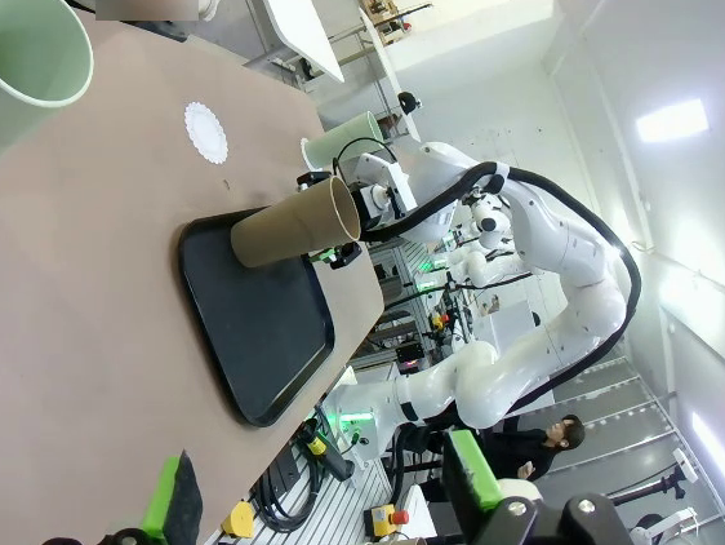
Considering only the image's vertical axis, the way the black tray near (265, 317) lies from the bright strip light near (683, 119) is down.
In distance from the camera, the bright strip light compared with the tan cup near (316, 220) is farther.
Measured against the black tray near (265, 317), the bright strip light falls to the right in the image.
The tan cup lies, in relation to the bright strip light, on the left side of it in the image.
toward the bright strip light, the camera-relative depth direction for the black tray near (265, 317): farther
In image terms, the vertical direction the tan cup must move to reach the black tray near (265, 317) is down.
